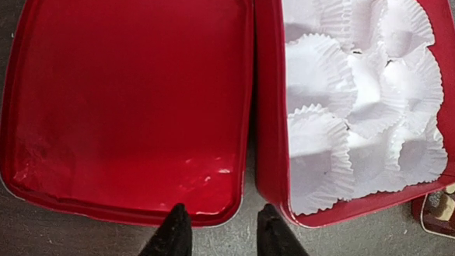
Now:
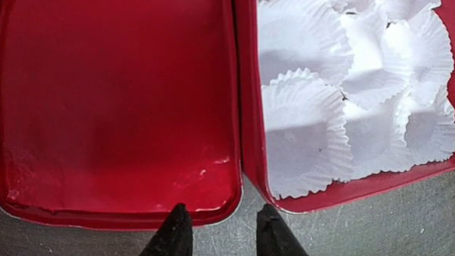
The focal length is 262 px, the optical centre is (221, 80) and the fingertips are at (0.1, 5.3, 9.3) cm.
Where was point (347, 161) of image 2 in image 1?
[349, 182]
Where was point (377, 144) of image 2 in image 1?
[374, 167]
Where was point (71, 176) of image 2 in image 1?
[82, 167]
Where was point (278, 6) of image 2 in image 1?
[294, 47]
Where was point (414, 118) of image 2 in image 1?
[407, 145]
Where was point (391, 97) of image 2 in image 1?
[388, 128]
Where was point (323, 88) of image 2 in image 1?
[331, 120]
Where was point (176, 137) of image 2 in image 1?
[185, 144]
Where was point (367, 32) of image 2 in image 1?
[368, 68]
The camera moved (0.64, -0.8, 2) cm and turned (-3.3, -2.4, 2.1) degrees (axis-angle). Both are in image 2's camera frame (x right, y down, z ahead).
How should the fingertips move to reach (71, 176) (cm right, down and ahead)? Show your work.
In image 1: (82, 167)
Lens distortion: too large to triangulate
Depth ~ 15.4 cm
Right of the camera ~ -10.4 cm
Down from the camera ~ 6.7 cm
From the fingertips = (right, down, depth) - fingertips = (-10.4, 6.7, 15.4) - (0.1, 5.3, 9.3) = (-10.5, 1.4, 6.1) cm
Would the fingertips close on that exact spot? no
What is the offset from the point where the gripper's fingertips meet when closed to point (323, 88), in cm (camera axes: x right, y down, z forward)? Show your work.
In image 1: (331, 120)
Lens distortion: too large to triangulate
Depth ~ 15.6 cm
Right of the camera ~ 6.4 cm
Down from the camera ~ 0.5 cm
From the fingertips = (right, down, depth) - fingertips = (6.4, 0.5, 15.6) - (0.1, 5.3, 9.3) = (6.3, -4.8, 6.3) cm
Would the fingertips close on that exact spot? no
